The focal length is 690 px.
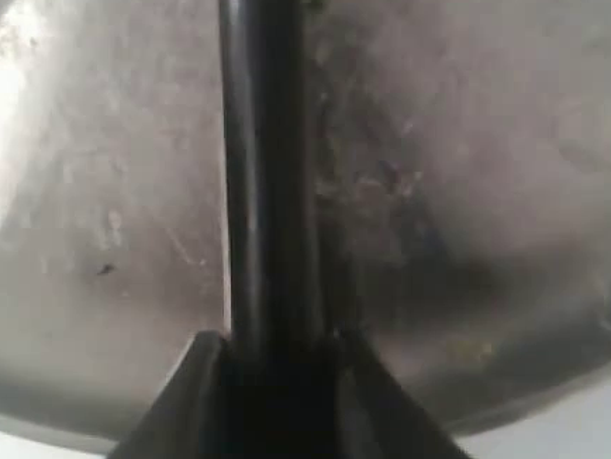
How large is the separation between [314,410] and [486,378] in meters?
0.058

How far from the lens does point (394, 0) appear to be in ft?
0.402

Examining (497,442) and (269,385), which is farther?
(497,442)

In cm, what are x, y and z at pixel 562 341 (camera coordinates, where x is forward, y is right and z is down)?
(13.8, 5.0, 2.2)

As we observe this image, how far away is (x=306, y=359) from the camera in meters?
0.107

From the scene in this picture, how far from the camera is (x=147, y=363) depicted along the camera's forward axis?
0.463 feet

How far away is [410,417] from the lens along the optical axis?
82 millimetres

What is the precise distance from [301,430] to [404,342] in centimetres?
5.3

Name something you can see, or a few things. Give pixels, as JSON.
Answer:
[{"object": "knife", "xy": [259, 147]}, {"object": "plate", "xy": [520, 147]}]

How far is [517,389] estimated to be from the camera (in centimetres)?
14.0

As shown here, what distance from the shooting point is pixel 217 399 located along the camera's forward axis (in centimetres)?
9.7

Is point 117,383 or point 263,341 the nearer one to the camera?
point 263,341

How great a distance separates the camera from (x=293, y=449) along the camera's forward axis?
8.6 centimetres

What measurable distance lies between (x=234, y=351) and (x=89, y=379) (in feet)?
0.159

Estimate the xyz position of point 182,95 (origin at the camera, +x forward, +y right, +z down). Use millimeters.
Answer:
(127, -23, -25)

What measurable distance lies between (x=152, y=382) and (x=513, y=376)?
7.2 centimetres

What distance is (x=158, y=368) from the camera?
0.141 metres
